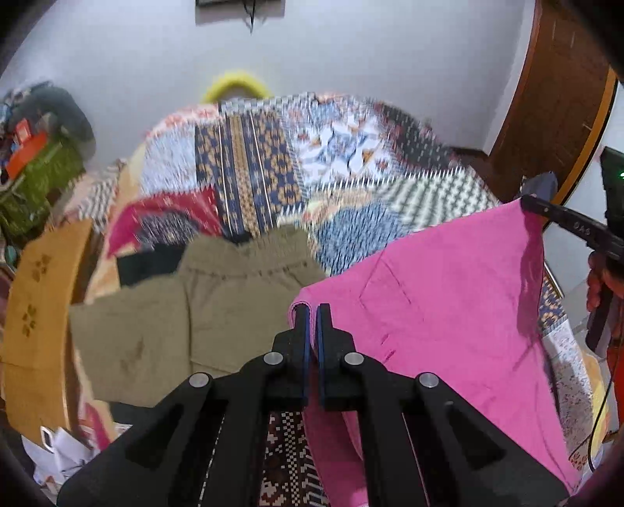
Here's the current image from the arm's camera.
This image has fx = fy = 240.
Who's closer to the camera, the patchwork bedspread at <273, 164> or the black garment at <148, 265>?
the black garment

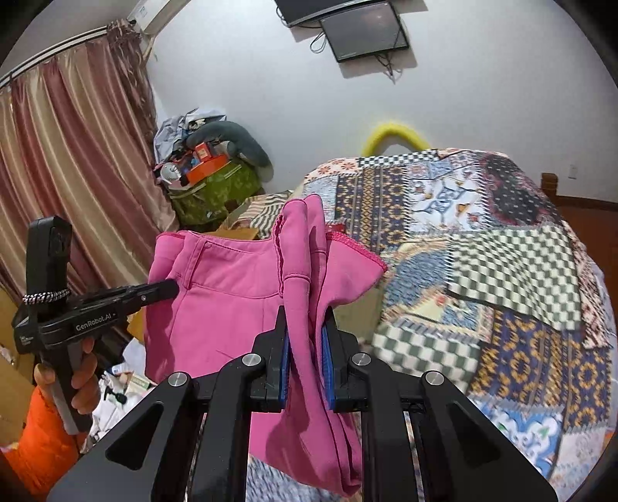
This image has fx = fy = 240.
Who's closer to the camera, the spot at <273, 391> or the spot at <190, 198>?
the spot at <273, 391>

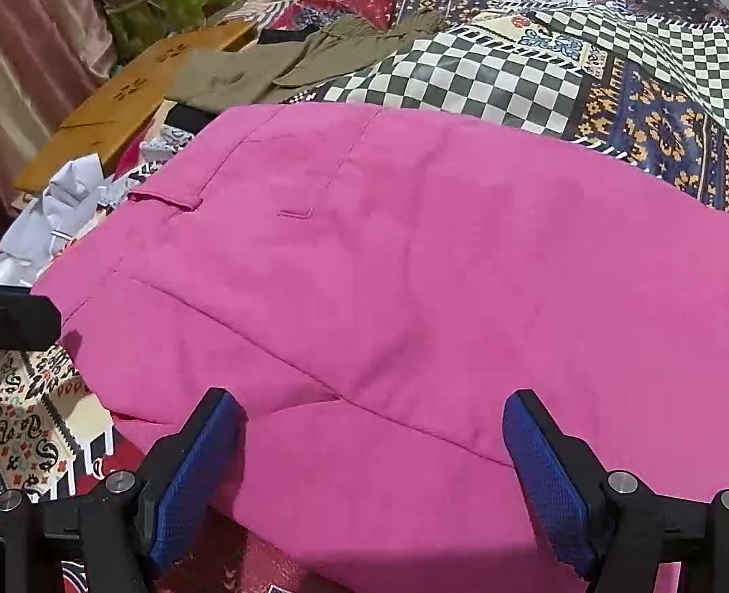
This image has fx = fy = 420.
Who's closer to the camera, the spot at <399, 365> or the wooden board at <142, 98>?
the spot at <399, 365>

